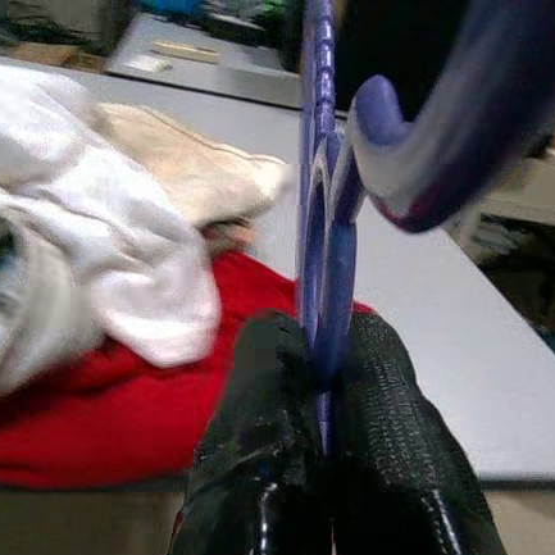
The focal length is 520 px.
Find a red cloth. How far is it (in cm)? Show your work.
Location: (114, 419)
Edge pixels: (85, 356), (157, 475)
Apparent size = √((157 - 85)² + (475 - 356)²) = 139 px
Physical size ≈ 6.3 cm
Distance = focal length × physical size / apparent size = 520 × 6.3 / 139 = 23.6 cm
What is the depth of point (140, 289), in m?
0.277
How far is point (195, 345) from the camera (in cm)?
27.5
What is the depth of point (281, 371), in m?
0.069
